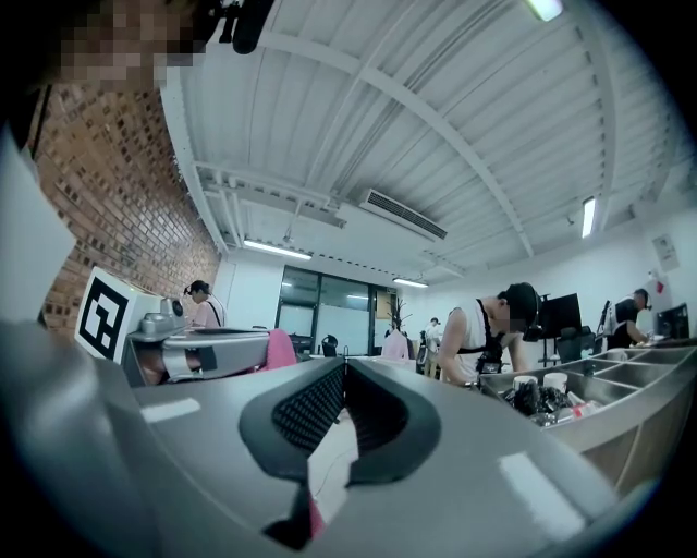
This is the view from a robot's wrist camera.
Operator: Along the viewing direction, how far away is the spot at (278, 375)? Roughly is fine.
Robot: 7 centimetres
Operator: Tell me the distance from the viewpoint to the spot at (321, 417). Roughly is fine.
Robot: 8 centimetres
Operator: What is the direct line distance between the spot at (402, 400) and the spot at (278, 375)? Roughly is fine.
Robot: 6 centimetres
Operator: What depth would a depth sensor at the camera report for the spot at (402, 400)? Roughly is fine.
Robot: 6 centimetres
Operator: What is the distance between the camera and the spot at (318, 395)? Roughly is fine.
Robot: 7 centimetres
